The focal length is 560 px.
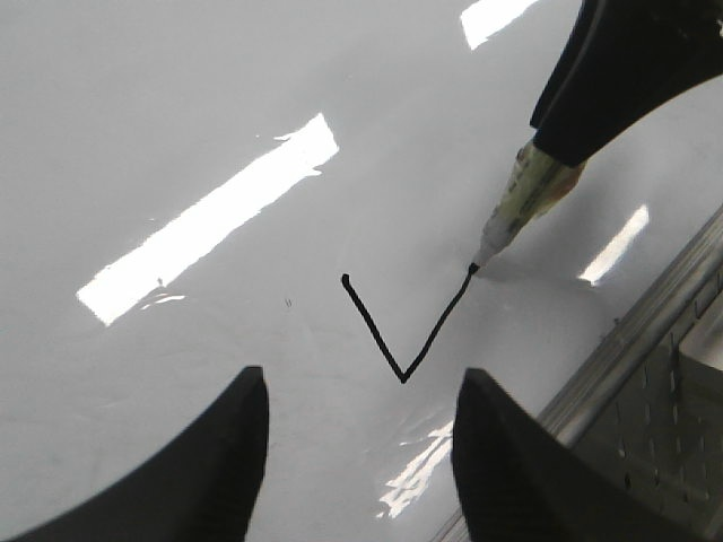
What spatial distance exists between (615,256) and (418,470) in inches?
6.34

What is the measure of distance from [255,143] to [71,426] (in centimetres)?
15.5

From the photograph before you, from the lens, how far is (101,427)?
0.226m

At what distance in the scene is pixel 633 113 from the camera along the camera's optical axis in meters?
0.207

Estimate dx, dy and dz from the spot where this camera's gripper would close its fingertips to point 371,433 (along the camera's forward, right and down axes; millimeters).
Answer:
(130, 4, 48)

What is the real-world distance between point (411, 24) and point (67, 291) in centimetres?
24.7

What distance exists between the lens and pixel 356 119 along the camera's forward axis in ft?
1.021

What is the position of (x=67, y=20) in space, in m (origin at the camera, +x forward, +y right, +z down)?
(0.299, -0.157, -0.121)

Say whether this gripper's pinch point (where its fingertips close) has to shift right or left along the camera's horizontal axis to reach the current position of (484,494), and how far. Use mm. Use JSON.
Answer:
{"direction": "right", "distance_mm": 21}

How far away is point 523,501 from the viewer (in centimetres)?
7.6

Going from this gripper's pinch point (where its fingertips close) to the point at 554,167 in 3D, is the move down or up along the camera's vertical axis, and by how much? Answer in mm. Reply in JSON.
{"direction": "up", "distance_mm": 68}

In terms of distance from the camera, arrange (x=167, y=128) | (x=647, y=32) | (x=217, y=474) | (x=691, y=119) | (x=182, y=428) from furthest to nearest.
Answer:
(x=691, y=119), (x=167, y=128), (x=182, y=428), (x=647, y=32), (x=217, y=474)

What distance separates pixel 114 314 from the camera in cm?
24.5

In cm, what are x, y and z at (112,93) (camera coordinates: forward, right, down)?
(28.7, -12.7, -7.9)

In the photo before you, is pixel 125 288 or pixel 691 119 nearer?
pixel 125 288

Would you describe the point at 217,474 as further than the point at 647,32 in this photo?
No

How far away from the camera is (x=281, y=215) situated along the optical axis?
27.9 cm

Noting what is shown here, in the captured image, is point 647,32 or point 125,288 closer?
point 647,32

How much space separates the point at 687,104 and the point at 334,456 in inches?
12.71

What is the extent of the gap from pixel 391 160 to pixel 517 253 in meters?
0.084

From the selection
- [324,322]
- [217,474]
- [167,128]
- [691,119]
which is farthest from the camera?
[691,119]

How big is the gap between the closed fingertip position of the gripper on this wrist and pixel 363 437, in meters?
0.137

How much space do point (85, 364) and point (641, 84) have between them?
24.2cm

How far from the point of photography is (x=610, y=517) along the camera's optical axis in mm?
66

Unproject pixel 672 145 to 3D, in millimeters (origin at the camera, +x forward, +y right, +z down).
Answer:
(356, 197, -66)

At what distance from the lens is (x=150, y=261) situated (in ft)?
0.842

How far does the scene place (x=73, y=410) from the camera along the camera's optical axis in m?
0.227
